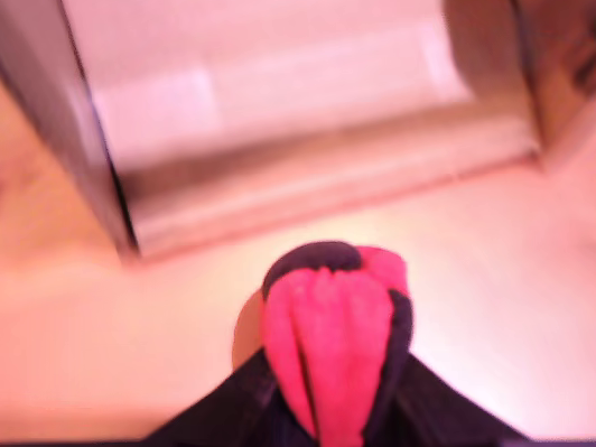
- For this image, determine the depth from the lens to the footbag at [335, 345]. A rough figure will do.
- 0.09 m.
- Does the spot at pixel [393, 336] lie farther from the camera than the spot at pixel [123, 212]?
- No.
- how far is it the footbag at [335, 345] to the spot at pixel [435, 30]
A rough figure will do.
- 0.12 m.
